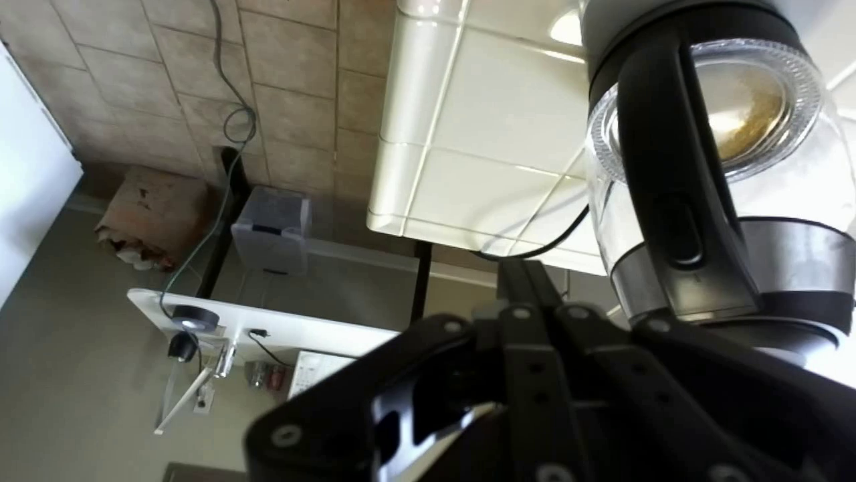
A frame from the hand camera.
The depth of the handle is 9 inches.
The estimated length of the handle is 6 inches.
